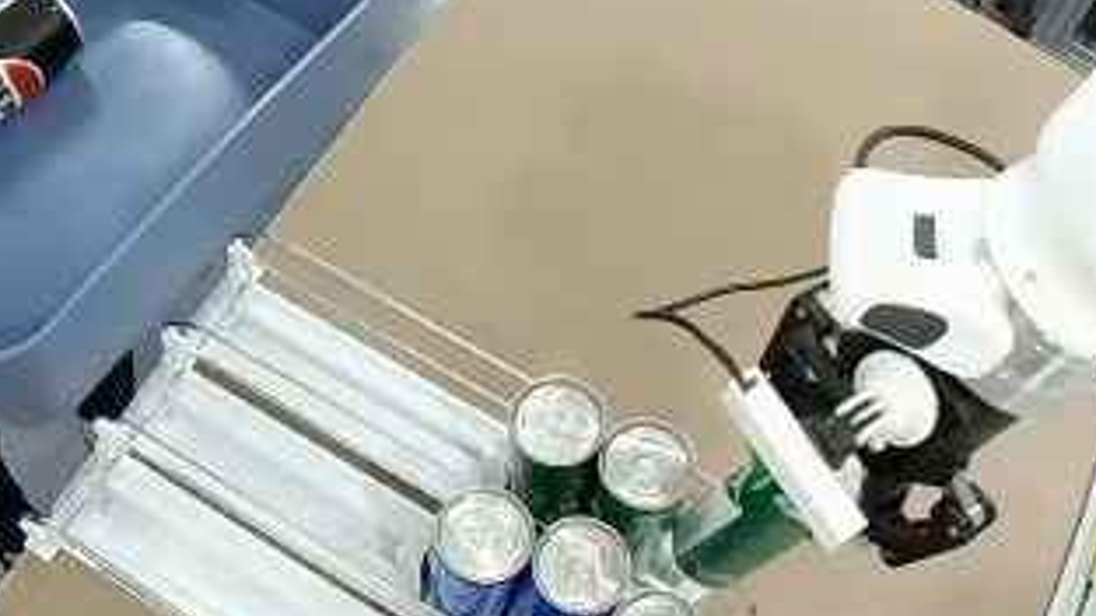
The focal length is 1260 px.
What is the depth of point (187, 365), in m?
0.818
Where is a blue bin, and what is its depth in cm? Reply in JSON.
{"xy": [57, 243], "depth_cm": 60.7}
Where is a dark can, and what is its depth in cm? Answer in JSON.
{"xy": [555, 418], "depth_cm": 66.4}
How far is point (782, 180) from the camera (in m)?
0.897
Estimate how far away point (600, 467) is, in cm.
65.8
